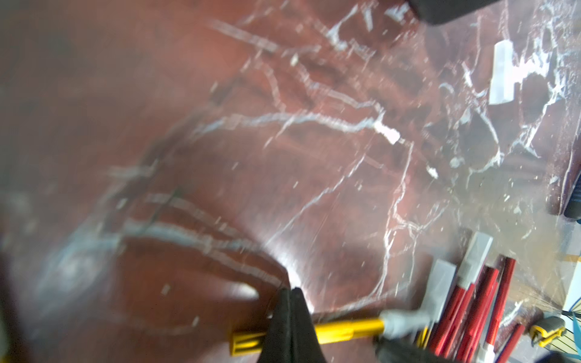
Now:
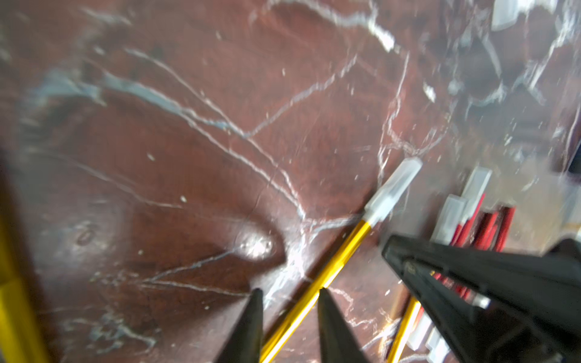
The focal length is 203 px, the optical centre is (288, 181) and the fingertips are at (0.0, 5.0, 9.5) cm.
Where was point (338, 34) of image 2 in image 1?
[346, 140]
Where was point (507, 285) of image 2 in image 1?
out of view
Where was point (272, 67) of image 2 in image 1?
[285, 183]
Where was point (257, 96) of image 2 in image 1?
[271, 211]
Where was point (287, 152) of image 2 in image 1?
[297, 255]
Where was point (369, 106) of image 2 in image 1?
[375, 196]
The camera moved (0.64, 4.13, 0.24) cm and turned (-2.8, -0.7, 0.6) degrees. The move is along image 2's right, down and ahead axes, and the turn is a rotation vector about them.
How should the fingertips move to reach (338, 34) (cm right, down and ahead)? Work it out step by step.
Match in image 1: (346, 140)
Lens distortion: small
With the camera's turn undone = (346, 140) rotated by (2.8, 0.7, -0.6) degrees = (349, 129)
Disparity in y = 129 - 34 = 95 px
Pixels from centre = 129 - 181 = -52 px
Depth = (focal length × move down - pixels from centre × move ahead) / disparity = (203 × 4.13 - (-52) × 0.24) / 95 = (838.39 - (-12.48)) / 95 = 850.87 / 95 = 9.0 cm
Right of the camera ≈ 2.2 cm
Down from the camera ≈ -6.1 cm
Offset = (right, down, depth) - fingertips = (2.2, -6.1, 9.0) - (0.0, 5.0, 9.5) = (2.2, -11.1, -0.5) cm
Would the fingertips close on that exact spot? no
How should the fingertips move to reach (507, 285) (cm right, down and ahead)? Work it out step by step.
Match in image 1: out of view, so can't triangulate
Depth by eye ≈ 9.1 cm
Right of the camera ≈ 9.8 cm
Down from the camera ≈ 4.4 cm
Offset = (right, down, depth) - fingertips = (9.8, 4.4, 9.1) - (0.0, 5.0, 9.5) = (9.8, -0.6, -0.4) cm
Would the fingertips close on that exact spot? no
